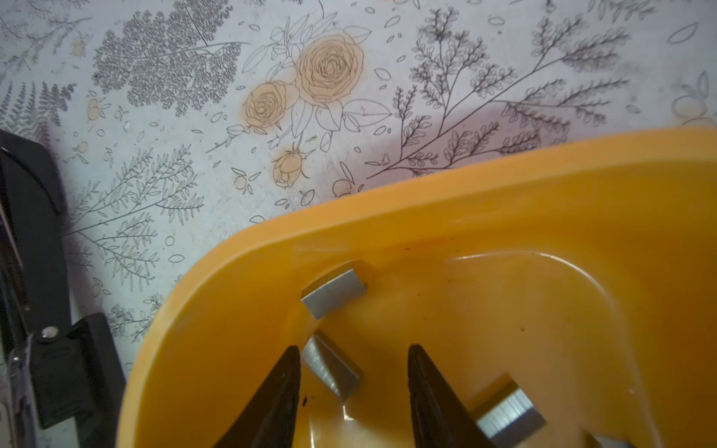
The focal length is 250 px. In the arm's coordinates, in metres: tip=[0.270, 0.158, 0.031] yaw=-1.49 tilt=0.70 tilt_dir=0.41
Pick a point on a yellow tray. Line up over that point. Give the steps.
Yellow tray: at (536, 263)
Spot straight below the gripper: (361, 347)
Gap right in the image ≈ 0.070 m
Gap up in the image ≈ 0.033 m
Image right, in the arm's axes = (cos(yaw), sin(yaw)) = (cos(-1.49), sin(-1.49)) = (0.081, -0.997)
Image up, in the arm's axes = (-sin(yaw), cos(yaw)) = (0.997, 0.081)
Move = gap right × image right + gap up × image up = 0.070 × (0.081, -0.997) + 0.033 × (0.997, 0.081) = (0.039, -0.067) m
New position = tip + move = (0.270, 0.158) + (0.039, -0.067) = (0.309, 0.091) m
Length of the move = √(0.039² + (-0.067)²) = 0.078 m
Lined up already (within 0.02 m)? 0.078 ≥ 0.02, so no
